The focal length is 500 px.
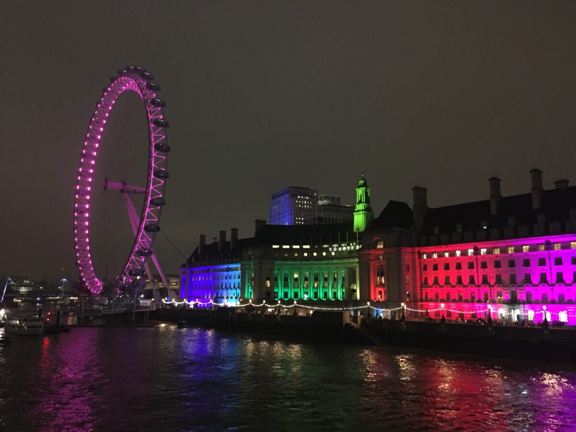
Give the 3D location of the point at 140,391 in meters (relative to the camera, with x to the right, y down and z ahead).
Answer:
(-11.93, 14.22, 40.78)

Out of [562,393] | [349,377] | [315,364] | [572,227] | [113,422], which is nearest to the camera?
[113,422]

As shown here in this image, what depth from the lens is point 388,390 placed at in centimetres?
4072

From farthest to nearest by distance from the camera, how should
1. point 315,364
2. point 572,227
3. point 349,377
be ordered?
point 572,227 → point 315,364 → point 349,377

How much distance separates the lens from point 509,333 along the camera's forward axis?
198ft

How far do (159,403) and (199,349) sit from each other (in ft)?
107

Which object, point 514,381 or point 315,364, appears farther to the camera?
point 315,364

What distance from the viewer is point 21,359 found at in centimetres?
5941

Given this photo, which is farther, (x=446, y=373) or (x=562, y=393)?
(x=446, y=373)

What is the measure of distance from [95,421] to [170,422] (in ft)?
15.8

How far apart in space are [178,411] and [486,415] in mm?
20721

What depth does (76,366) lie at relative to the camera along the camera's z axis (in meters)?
53.2

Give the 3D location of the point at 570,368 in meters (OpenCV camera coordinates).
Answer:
(28.84, 15.61, 51.50)

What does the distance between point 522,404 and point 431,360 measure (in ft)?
70.0

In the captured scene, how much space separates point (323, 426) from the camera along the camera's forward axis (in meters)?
31.2

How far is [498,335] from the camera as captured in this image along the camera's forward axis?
6131 centimetres

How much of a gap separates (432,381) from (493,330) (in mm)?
21071

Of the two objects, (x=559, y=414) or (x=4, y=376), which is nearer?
(x=559, y=414)

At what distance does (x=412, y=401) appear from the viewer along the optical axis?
37.3 meters

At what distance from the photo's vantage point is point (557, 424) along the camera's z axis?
31625 millimetres

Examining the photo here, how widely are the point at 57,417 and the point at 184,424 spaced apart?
349 inches

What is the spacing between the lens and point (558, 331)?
55844 mm

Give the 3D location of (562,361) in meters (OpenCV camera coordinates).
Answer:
(29.57, 15.70, 54.38)
